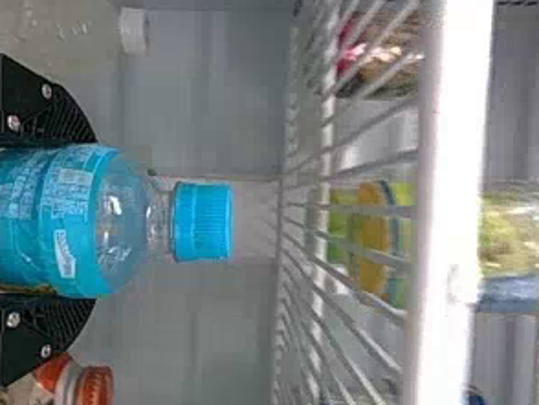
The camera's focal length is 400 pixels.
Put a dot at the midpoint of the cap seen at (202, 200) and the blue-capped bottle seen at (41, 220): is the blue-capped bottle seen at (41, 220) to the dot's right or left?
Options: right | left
left
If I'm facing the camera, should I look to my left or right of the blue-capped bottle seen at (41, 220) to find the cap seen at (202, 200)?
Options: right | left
left
